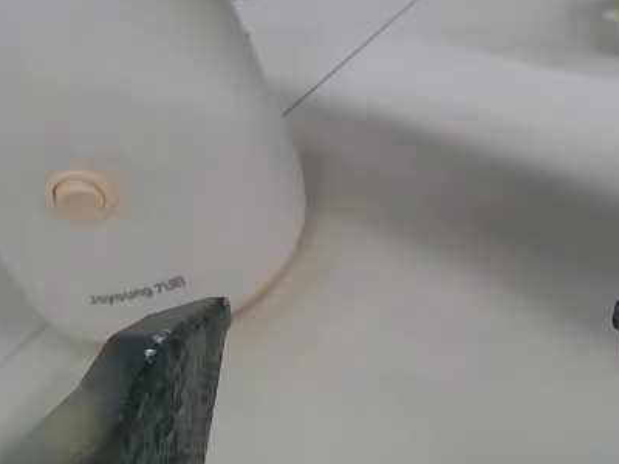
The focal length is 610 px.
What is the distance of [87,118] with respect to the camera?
0.194m

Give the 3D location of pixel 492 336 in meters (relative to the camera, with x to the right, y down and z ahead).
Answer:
(0.067, 0.038, 0.216)

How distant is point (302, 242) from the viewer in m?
0.278

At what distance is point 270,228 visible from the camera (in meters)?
0.250

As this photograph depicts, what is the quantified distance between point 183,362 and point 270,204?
17.1 centimetres

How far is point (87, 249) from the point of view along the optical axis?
0.222 metres

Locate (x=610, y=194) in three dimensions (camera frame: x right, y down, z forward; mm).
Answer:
(133, -17, 258)

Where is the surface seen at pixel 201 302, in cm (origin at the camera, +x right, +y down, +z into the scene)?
(-1.7, 1.1, 9.8)

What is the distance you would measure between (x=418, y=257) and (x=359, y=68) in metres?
0.169

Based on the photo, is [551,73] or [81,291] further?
[551,73]

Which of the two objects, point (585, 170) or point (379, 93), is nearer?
point (585, 170)

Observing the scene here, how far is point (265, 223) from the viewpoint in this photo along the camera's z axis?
24.8cm

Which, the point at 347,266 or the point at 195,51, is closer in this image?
the point at 195,51

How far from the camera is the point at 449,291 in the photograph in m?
0.238

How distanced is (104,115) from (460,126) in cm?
18.9

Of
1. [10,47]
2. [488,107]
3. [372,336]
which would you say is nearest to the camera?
[10,47]

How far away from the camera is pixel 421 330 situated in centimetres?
22.7

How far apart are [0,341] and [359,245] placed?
0.167 metres

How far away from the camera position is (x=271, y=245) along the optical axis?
0.830 feet

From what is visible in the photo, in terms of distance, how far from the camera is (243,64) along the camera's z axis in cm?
22.9

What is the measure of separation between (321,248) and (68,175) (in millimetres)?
111

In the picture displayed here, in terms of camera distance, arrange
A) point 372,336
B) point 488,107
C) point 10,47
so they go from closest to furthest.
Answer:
point 10,47 < point 372,336 < point 488,107

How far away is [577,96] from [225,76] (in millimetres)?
199
